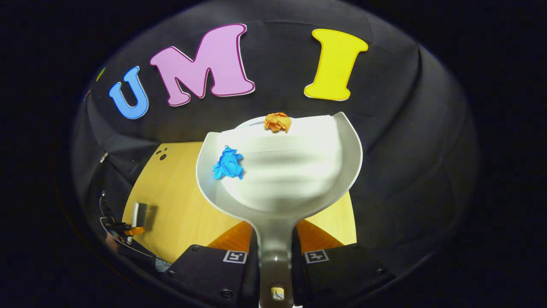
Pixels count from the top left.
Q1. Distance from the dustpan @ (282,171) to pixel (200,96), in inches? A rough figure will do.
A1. Around 15in.

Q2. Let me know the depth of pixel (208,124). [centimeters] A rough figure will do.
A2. Its depth is about 46cm.

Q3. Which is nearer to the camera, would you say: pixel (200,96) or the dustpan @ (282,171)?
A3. Should be the dustpan @ (282,171).

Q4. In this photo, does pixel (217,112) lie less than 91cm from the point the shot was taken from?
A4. Yes.

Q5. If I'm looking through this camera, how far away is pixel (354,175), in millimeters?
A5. Somewhere near 111mm.

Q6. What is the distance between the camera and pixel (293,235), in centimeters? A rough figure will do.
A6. 9cm, roughly.

